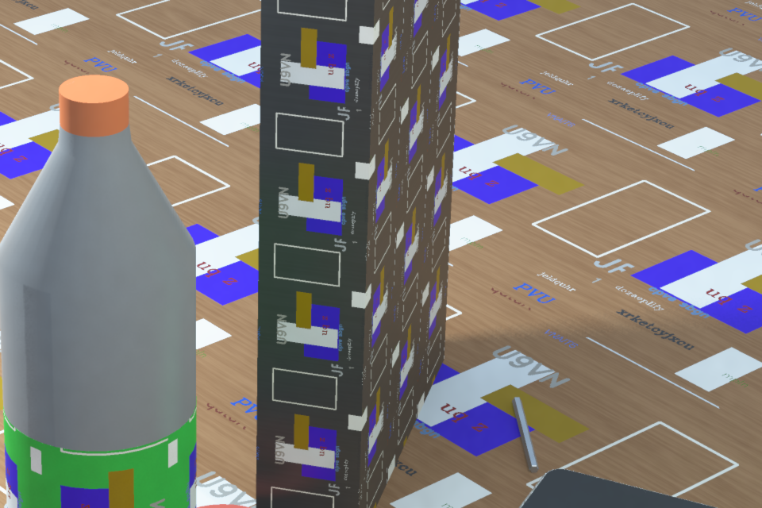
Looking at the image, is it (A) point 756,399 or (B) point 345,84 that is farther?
(A) point 756,399

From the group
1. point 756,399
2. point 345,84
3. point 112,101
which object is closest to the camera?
point 112,101

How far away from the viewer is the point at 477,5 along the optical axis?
2.097 metres

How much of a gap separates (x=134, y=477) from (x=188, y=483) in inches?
1.49

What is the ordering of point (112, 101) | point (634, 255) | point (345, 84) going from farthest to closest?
point (634, 255)
point (345, 84)
point (112, 101)

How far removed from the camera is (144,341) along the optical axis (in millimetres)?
1187

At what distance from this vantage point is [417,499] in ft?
4.807

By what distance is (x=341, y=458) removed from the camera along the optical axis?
1398 millimetres

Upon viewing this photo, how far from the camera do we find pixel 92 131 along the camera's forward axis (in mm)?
1165

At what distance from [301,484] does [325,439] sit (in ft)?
0.106

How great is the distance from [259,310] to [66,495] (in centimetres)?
19.1

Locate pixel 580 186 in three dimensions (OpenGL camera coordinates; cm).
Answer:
(13.3, 4.5, -181.6)

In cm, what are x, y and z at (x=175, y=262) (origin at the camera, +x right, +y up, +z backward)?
(-9.0, -0.4, -118.9)

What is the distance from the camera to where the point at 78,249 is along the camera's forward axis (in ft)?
3.837

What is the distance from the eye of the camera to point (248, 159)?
1.839 metres

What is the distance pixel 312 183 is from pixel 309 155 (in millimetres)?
15

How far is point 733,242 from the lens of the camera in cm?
174.9

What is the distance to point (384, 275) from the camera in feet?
4.569

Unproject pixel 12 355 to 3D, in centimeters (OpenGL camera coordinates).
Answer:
(-16.3, -4.5, -120.4)

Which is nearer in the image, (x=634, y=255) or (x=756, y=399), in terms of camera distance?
(x=756, y=399)

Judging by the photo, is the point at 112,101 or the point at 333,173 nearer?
the point at 112,101

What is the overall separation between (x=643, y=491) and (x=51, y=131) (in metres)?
0.587

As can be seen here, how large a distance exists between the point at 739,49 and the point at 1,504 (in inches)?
31.63
